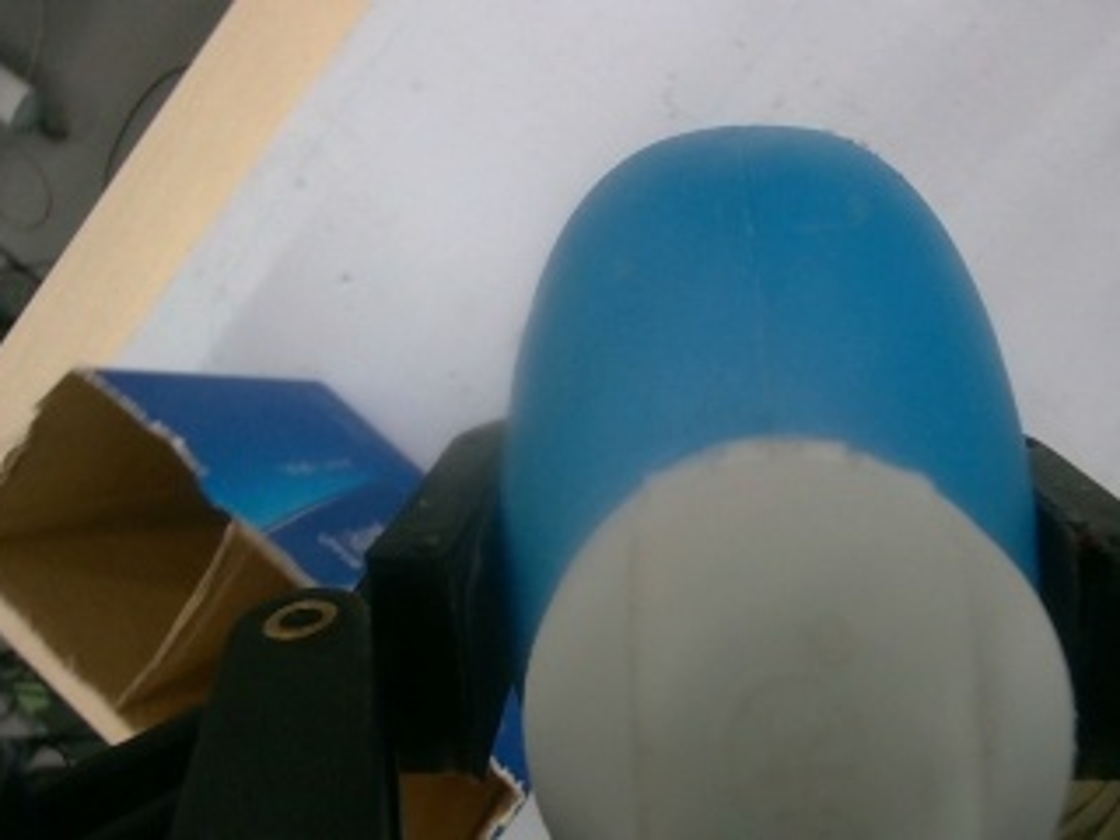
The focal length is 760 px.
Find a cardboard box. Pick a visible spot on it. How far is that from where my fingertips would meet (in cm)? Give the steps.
Where the fingertips would meet: pixel (730, 471), depth ≈ 11.4 cm
Cardboard box: pixel (166, 547), depth ≈ 40.0 cm
Ahead = object depth - fingertip depth = 40.0 - 11.4 = 28.6 cm
Right of the fingertips ≈ -27.4 cm
Down from the fingertips ≈ 6.0 cm
Total distance = √(ahead² + right² + down²) = √(28.6² + (-27.4)² + 6.0²) = 40.1 cm
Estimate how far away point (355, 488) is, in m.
0.380
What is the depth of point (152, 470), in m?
0.388
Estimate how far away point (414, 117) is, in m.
0.446
